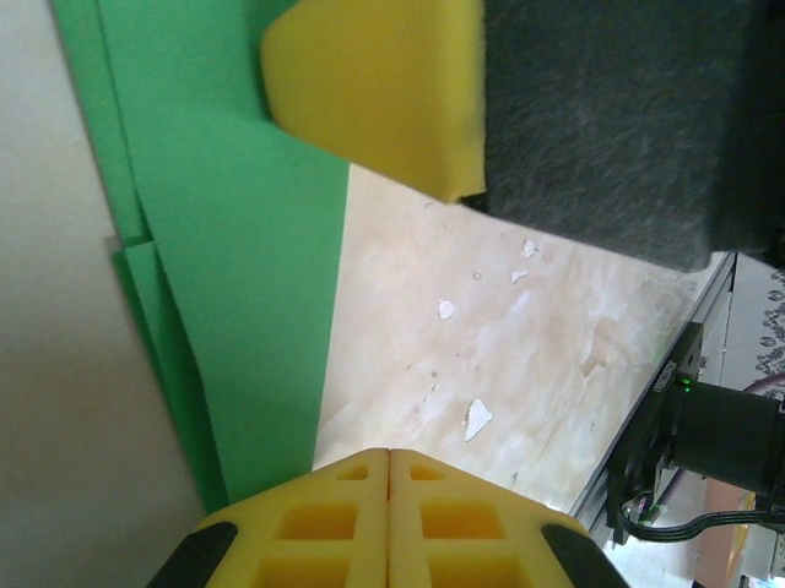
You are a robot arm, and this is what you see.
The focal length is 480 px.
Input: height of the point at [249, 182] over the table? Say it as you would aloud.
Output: Zero centimetres.
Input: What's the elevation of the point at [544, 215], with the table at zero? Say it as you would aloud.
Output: Four centimetres.
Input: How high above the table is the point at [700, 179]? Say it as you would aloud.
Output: Six centimetres.
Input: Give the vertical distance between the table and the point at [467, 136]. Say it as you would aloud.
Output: Four centimetres.
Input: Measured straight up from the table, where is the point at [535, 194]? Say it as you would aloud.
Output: Four centimetres.
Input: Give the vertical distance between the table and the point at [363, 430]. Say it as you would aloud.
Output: Zero centimetres.
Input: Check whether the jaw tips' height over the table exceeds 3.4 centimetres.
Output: Nope.
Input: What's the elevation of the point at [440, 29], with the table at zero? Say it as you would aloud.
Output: Four centimetres.
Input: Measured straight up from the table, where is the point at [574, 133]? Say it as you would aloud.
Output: Five centimetres.
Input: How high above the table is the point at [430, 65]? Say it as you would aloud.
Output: Four centimetres.
